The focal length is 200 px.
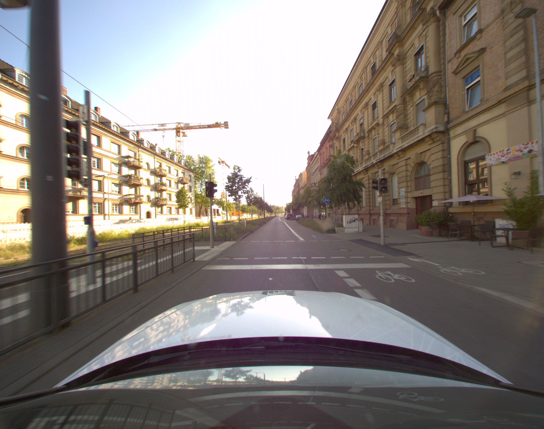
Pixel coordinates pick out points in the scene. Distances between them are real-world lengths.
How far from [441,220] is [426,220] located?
660mm

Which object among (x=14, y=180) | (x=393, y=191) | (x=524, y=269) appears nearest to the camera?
(x=524, y=269)

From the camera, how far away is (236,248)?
32.0 ft

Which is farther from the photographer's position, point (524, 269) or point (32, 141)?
point (524, 269)

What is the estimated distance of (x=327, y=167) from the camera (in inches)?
718

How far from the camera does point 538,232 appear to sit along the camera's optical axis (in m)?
7.20

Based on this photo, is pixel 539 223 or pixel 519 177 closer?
pixel 539 223

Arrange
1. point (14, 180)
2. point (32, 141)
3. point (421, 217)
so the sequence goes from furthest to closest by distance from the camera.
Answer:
point (14, 180) → point (421, 217) → point (32, 141)

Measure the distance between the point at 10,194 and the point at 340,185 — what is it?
31.0 meters

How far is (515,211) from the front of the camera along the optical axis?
25.5ft

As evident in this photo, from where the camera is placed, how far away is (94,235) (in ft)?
48.0

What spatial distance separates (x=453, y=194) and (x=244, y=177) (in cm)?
1523

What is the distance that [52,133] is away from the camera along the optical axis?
276 centimetres

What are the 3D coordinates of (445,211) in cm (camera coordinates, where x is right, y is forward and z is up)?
(1011, 1216, 12)

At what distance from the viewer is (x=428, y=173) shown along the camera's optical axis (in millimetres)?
14078

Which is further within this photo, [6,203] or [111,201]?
[111,201]

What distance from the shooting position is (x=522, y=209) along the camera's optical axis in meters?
7.65

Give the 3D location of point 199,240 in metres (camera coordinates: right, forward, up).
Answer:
(-4.60, 12.30, -1.61)

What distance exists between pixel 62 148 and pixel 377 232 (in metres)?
16.7

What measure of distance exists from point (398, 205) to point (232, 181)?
14810 millimetres

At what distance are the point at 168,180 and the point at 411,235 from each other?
4899 centimetres

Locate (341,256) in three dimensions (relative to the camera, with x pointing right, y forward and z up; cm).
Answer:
(237, 736, -155)

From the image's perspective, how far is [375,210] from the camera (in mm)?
21313
